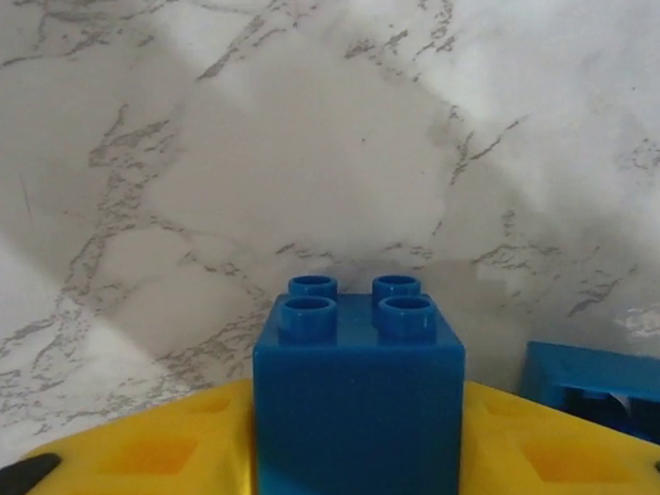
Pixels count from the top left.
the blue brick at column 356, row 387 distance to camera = 7.6 centimeters.
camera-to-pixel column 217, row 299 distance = 10.5 centimeters.
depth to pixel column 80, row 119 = 9.9 centimeters.
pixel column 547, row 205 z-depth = 10.1 centimeters.
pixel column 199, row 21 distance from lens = 9.6 centimeters.
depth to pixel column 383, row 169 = 10.0 centimeters.
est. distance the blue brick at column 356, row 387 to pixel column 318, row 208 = 3.9 centimeters.
